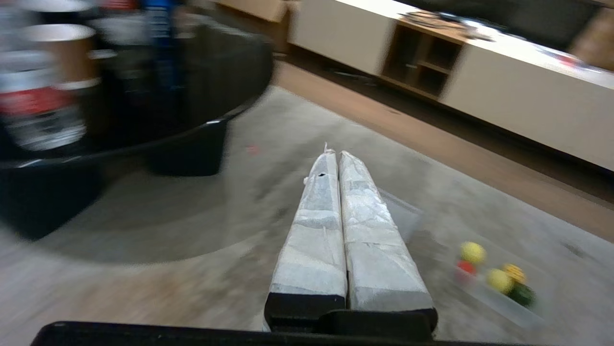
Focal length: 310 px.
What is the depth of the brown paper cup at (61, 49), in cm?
56.6
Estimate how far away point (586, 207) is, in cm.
131.1
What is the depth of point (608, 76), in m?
1.320
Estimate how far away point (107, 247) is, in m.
0.825
